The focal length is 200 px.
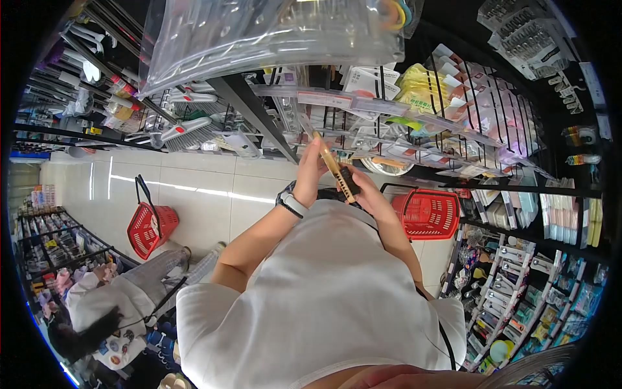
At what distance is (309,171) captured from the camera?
1.180ft

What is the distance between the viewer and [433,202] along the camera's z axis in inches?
57.67

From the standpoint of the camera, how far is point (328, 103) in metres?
0.33

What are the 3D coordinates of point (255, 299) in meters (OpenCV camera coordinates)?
(-0.066, 0.120, 0.195)

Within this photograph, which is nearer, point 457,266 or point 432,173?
point 432,173

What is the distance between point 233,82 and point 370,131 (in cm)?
60.4

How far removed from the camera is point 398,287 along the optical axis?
9.07 inches

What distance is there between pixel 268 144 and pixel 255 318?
1234mm

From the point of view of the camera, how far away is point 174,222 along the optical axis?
1421mm

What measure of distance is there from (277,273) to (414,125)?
509mm

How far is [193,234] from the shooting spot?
5.119 ft

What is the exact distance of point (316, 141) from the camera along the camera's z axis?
36.5 centimetres

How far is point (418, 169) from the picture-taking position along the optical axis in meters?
1.26

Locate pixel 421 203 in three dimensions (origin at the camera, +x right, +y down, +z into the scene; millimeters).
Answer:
(916, 92, 1535)

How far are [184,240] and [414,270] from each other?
6.301 feet

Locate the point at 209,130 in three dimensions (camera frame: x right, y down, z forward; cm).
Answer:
(-43.3, -25.6, 71.2)

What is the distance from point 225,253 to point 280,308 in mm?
207

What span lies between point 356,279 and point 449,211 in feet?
4.61

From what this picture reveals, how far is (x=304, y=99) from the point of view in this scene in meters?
0.33
